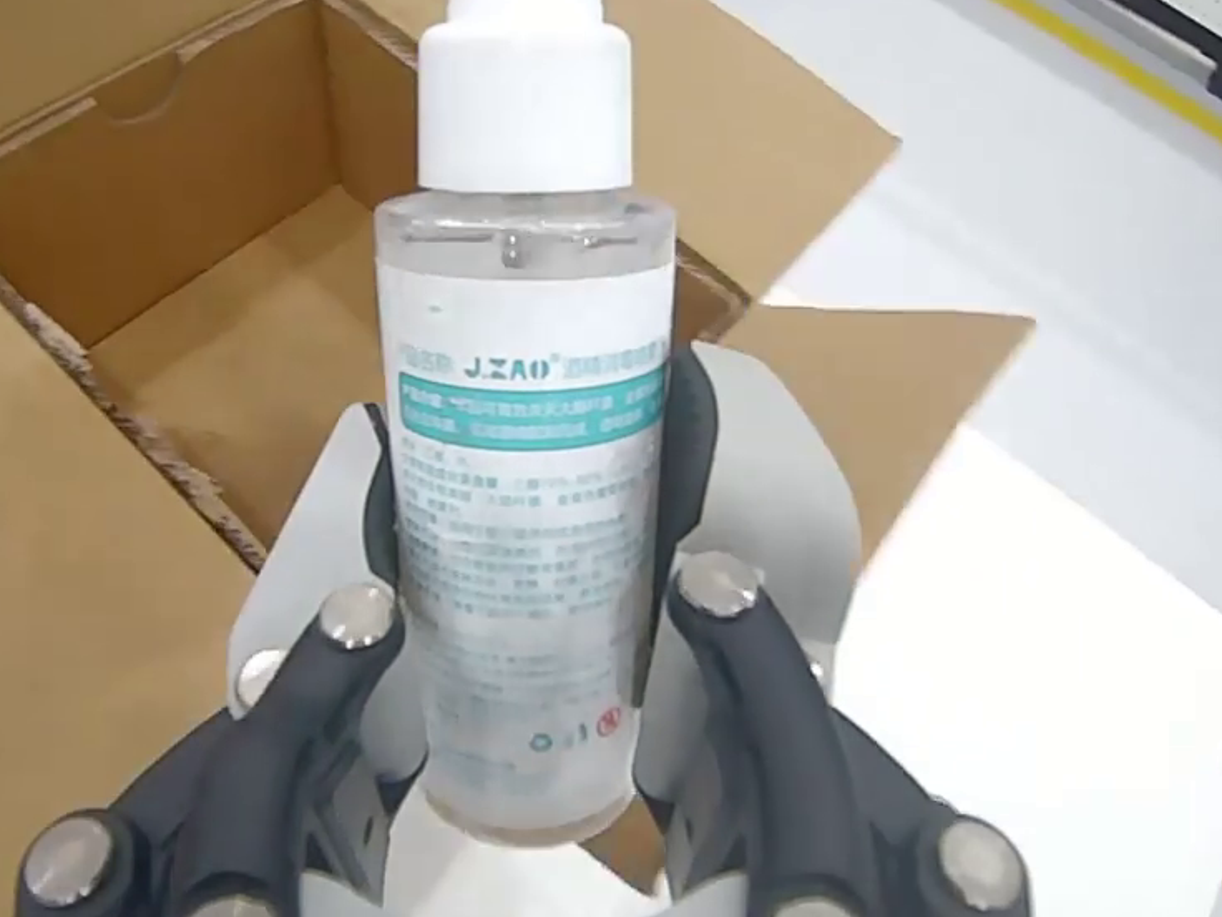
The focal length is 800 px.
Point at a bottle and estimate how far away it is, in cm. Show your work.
Pixel: (528, 274)
Endpoints: (380, 312), (671, 300)
Size in pixels = √((671 − 380)² + (312 − 300)²) = 291 px
Actual size ≈ 3.6 cm
Distance from the camera = focal length × actual size ÷ size in pixels = 800 × 3.6 ÷ 291 = 9.9 cm
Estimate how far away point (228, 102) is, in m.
0.440
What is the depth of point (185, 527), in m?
0.280
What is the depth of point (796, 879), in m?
0.061
